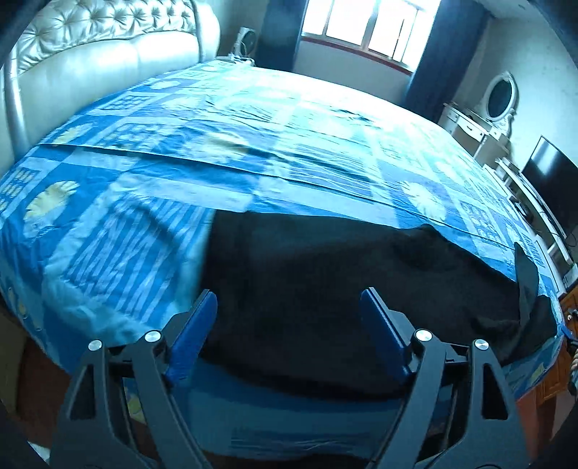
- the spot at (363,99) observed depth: 100.5 cm
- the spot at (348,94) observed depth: 100.5 cm
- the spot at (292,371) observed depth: 15.2 cm
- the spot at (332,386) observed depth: 14.8 cm
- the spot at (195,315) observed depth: 8.8 cm
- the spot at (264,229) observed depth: 24.0 cm
